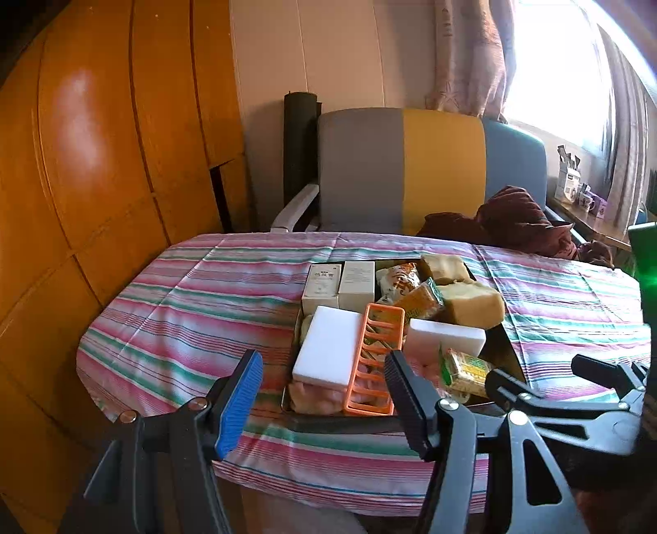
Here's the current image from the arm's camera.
By what amount is the spot at pixel (269, 208) deeper than the spot at pixel (297, 110)?
0.46 m
By what amount is the spot at pixel (308, 84) deeper than the spot at pixel (131, 264)?
0.36 m
By what amount is the spot at pixel (216, 349) deeper than the spot at pixel (302, 469)?
0.14 m
